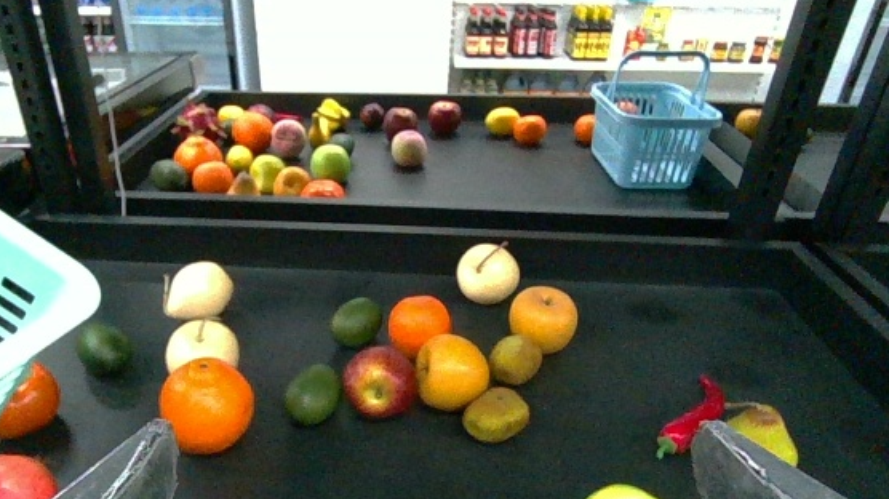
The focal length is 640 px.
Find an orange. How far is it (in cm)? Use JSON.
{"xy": [205, 399], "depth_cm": 64.4}
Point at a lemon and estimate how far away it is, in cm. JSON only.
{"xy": [499, 122], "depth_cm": 167.6}
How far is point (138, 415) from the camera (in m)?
0.73
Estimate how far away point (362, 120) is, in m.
1.78
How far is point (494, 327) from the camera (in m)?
0.90
